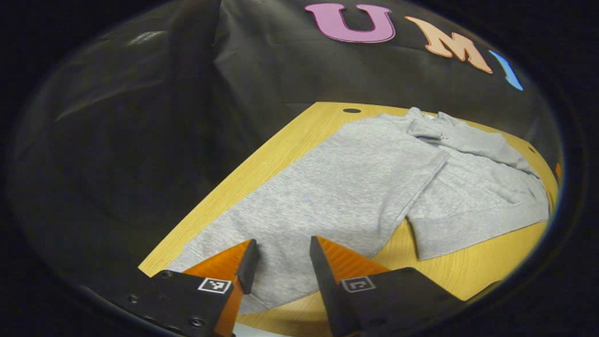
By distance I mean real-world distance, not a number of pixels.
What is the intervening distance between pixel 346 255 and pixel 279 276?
69 millimetres

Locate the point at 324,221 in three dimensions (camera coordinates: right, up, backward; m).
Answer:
(0.027, -0.063, -0.185)

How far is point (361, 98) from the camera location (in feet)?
2.159

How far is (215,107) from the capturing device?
2.266ft

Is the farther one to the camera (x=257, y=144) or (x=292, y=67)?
(x=257, y=144)

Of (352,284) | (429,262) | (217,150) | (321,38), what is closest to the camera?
(352,284)

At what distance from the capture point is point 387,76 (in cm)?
56.2

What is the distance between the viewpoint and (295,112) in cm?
75.7

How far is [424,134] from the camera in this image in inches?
12.23

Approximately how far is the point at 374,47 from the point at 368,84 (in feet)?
0.568

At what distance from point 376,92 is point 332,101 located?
18.8cm

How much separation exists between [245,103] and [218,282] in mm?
790

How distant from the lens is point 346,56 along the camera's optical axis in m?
0.545

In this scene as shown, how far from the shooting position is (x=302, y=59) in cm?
59.2

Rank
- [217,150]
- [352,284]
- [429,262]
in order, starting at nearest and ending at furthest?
[352,284], [429,262], [217,150]

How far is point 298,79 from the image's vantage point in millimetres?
654

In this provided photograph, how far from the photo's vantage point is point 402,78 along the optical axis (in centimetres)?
55.1

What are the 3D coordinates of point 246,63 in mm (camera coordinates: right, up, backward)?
(-203, 482, -607)

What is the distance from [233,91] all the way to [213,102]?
10.0cm

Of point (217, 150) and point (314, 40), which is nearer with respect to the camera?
point (314, 40)

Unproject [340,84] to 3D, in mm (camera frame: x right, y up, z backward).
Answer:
(162, 367, -636)

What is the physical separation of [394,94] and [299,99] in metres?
0.390

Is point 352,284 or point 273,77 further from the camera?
point 273,77
